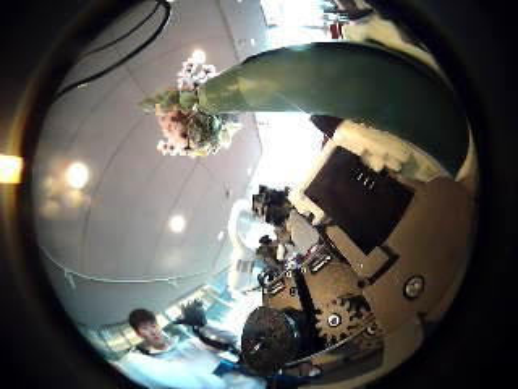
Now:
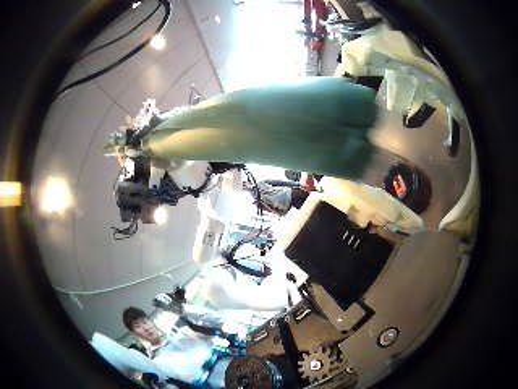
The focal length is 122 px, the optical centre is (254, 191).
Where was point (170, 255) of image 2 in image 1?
[182, 262]
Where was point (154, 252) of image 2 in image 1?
[167, 256]
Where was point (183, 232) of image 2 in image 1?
[199, 243]
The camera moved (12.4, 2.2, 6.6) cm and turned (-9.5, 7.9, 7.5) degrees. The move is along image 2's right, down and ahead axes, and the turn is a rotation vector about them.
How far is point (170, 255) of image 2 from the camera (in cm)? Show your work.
Same point in image 1: (182, 262)
Lens distortion: too large to triangulate
Estimated depth ~ 197.0 cm
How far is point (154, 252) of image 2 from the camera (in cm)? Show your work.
Same point in image 1: (167, 256)
Lens distortion: too large to triangulate
Estimated depth ~ 158.7 cm
